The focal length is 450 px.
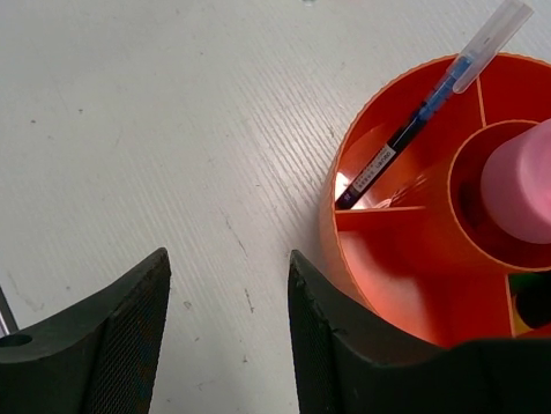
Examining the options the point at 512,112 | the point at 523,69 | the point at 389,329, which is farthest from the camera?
the point at 512,112

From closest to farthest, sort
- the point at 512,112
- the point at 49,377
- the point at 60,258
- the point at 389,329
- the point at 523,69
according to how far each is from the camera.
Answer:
1. the point at 49,377
2. the point at 389,329
3. the point at 523,69
4. the point at 512,112
5. the point at 60,258

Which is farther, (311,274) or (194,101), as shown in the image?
(194,101)

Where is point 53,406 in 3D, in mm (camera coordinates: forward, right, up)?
(61, -31, -28)

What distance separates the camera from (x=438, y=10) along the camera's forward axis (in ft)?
1.086

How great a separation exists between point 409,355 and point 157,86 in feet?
0.952

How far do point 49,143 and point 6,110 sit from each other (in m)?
0.043

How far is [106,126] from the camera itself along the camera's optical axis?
0.312 metres

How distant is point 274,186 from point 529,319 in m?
0.163

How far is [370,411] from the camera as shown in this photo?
0.056m

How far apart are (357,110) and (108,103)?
0.176 metres

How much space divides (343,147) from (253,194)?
0.105m

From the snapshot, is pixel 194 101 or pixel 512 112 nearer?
pixel 512 112

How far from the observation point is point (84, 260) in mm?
296

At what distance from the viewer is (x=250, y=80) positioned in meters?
0.320

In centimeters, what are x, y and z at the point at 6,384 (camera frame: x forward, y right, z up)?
(4.9, -3.1, -2.0)

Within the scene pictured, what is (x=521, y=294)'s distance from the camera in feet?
0.761

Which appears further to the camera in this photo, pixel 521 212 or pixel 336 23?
pixel 336 23

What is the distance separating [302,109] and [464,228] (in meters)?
0.154

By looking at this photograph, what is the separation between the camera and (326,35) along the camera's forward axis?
1.072 ft

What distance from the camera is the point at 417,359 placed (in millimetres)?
70

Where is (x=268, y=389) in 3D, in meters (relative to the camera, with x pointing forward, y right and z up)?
(0.284, -0.005, -0.115)

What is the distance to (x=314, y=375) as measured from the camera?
0.094 m
